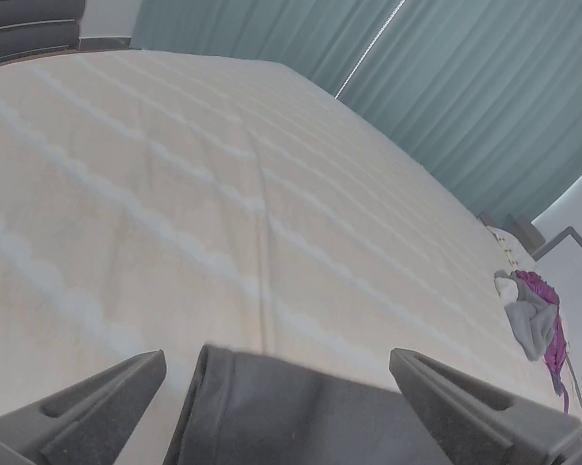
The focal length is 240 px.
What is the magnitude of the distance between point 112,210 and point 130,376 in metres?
0.13

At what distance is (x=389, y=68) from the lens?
1.23 m

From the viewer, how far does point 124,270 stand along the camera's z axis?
0.413ft

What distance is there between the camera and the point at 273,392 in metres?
0.12

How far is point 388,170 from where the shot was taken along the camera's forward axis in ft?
2.07

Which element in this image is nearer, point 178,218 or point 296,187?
point 178,218

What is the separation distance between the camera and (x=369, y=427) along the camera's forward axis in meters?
0.13

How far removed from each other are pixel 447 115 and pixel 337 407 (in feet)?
5.55

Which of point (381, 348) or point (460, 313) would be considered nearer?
point (381, 348)

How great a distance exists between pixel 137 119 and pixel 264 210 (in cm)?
17.7

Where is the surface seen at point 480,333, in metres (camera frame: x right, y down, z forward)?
(0.324, 0.169, 0.336)

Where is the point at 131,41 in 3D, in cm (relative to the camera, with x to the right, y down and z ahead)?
(-131.1, -161.4, 147.8)

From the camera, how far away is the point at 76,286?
0.338 feet

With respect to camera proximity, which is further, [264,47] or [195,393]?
[264,47]

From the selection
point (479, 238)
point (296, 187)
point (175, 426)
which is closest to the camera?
point (175, 426)

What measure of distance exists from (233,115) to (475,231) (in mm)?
1031

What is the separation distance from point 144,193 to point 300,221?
150 mm

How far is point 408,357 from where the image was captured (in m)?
0.08

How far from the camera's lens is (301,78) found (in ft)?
3.46

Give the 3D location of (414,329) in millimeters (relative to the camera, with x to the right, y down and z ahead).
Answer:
(135, 105, 241)

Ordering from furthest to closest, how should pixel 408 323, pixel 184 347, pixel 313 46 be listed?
pixel 313 46 → pixel 408 323 → pixel 184 347

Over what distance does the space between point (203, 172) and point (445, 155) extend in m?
1.66

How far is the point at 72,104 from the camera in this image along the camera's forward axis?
0.18 meters
